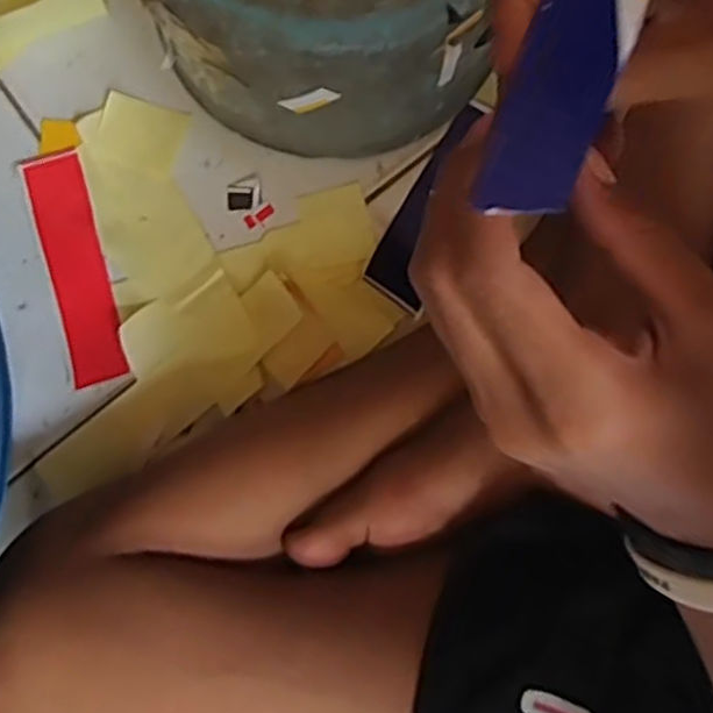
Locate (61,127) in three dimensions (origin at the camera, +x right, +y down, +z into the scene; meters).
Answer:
(-0.203, -0.157, 0.521)

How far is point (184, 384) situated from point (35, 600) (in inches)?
6.12

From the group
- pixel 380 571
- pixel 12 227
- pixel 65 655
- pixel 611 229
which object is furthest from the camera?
pixel 12 227

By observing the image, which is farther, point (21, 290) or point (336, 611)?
point (21, 290)

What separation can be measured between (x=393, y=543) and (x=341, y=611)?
43mm

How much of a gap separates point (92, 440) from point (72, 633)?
0.139m

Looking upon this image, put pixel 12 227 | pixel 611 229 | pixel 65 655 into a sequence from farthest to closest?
1. pixel 12 227
2. pixel 65 655
3. pixel 611 229

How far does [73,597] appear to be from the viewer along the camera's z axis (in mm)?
421

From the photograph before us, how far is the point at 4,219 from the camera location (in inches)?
20.41

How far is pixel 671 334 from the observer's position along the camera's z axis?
0.815 ft

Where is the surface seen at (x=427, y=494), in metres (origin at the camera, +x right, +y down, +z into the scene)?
(0.034, 0.067, 0.452)

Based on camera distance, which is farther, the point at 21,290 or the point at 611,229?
the point at 21,290

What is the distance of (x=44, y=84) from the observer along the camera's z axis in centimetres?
52.3

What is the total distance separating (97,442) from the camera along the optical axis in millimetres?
524

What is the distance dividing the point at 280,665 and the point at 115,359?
20.9cm

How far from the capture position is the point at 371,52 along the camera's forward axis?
376 mm

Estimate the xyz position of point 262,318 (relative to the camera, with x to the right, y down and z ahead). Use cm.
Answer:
(-6.2, -2.8, 52.3)

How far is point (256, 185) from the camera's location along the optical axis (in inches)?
20.72

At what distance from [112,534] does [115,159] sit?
0.240 metres

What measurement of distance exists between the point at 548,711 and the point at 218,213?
32.5cm

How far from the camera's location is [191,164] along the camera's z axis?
1.731ft

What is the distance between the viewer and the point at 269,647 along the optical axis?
43.1 cm
